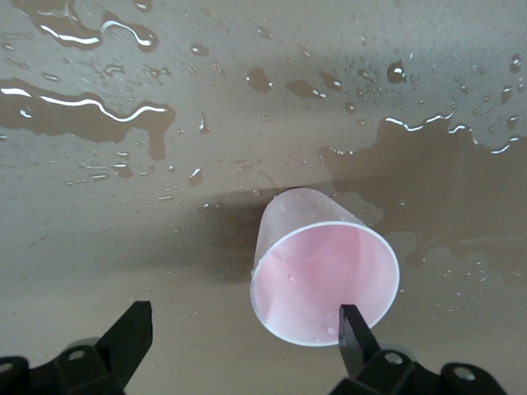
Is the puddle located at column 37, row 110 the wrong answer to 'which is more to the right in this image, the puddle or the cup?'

Yes

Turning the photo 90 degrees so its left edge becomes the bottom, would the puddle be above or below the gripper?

Below

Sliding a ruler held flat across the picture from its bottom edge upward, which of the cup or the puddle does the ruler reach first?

The cup

